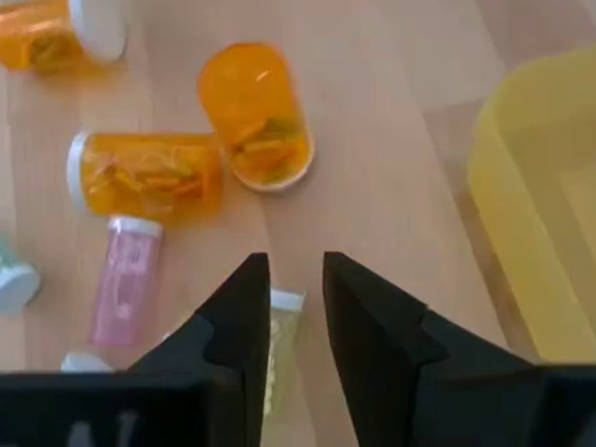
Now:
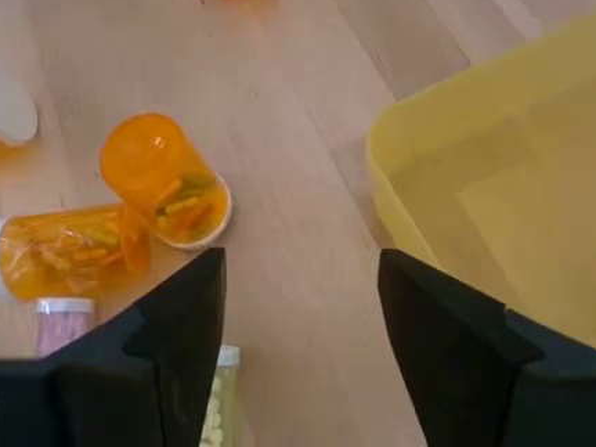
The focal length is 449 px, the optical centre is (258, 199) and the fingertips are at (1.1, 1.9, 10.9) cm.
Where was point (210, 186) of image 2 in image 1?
[296, 131]
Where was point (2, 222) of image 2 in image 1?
[84, 136]
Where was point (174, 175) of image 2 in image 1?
[264, 112]
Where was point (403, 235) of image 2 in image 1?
[495, 211]
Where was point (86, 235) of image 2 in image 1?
[166, 160]
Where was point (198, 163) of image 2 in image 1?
[291, 103]
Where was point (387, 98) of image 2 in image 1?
[496, 64]
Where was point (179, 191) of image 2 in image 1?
[262, 131]
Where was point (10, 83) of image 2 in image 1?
out of view
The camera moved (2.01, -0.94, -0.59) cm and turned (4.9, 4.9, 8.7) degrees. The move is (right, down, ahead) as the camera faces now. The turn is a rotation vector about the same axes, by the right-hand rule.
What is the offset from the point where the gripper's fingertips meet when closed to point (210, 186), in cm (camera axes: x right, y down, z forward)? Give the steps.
Same point in image 1: (296, 131)
Lens distortion: small
With the camera's turn undone = (296, 131) rotated by (-4.9, -4.9, -8.7) degrees = (250, 168)
Disparity in x = 250 − 210 = 40 px
Pixels from centre = 250 − 258 = -8 px
Depth = (focal length × move right − pixels from centre × move ahead) ÷ disparity = (449 × 2.01 − (-8) × (-0.59)) ÷ 40 = (902.49 − 4.72) ÷ 40 = 897.77 ÷ 40 = 22.4 cm
Right of the camera = (x − centre x) × depth ÷ focal length = (210 − 258) × 22.4 ÷ 449 = -2.4 cm
Down from the camera = (y − centre y) × depth ÷ focal length = (186 − 199) × 22.4 ÷ 449 = -0.6 cm
From the fingertips = (right, down, depth) − fingertips = (-2.4, -0.6, 22.4) − (1.1, 1.9, 10.9) = (-3.5, -2.5, 11.5) cm
Between the fingers? no
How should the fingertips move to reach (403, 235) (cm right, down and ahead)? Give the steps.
Same point in image 1: (495, 211)
Lens distortion: small
With the camera's turn undone = (495, 211) rotated by (-4.9, -4.9, -8.7) degrees = (451, 216)
Disparity in x = 451 − 403 = 48 px
Pixels from centre = 451 − 258 = 193 px
Depth = (focal length × move right − pixels from centre × move ahead) ÷ disparity = (449 × 2.01 − 193 × (-0.59)) ÷ 48 = (902.49 − (-113.87)) ÷ 48 = 1016.36 ÷ 48 = 21.2 cm
Right of the camera = (x − centre x) × depth ÷ focal length = (403 − 258) × 21.2 ÷ 449 = 6.8 cm
Down from the camera = (y − centre y) × depth ÷ focal length = (235 − 199) × 21.2 ÷ 449 = 1.7 cm
From the fingertips = (right, down, depth) − fingertips = (6.8, 1.7, 21.2) − (1.1, 1.9, 10.9) = (5.7, -0.2, 10.3) cm
Between the fingers? no
